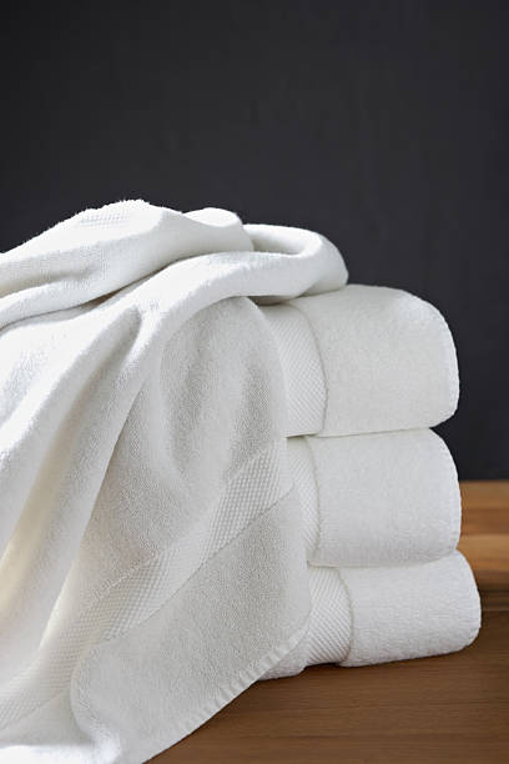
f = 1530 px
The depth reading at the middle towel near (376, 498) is 45 inches.
